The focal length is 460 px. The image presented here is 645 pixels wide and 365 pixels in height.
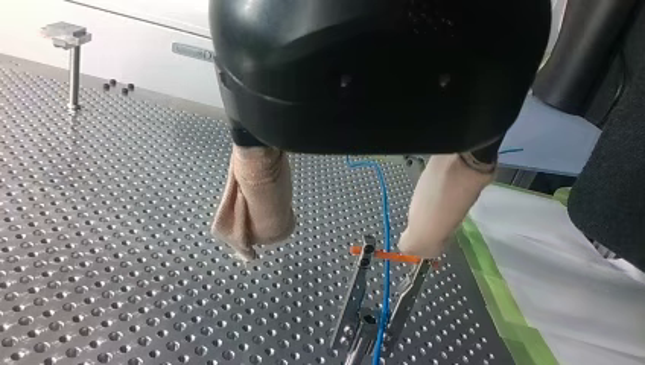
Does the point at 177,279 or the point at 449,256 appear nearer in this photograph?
the point at 177,279

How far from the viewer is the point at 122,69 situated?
1047 millimetres

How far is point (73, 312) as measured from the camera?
336 millimetres

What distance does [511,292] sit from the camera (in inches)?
20.93

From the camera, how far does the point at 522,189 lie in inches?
35.00

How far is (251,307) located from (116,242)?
13.9 cm

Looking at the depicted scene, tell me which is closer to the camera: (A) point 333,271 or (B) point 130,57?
(A) point 333,271

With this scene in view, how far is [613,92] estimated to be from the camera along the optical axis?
1159mm

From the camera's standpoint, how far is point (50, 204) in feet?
1.45

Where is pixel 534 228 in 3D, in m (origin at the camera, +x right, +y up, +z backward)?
(0.326, -0.051, -0.732)

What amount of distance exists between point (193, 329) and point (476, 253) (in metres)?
0.38

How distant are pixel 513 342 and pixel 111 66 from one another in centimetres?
98.5

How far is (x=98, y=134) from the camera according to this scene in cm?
59.8

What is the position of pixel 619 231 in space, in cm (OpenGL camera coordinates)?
(49.1, -5.9, -78.0)

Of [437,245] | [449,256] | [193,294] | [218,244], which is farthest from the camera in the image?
[449,256]

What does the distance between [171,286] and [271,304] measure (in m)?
0.09

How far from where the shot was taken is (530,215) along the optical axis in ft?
2.55
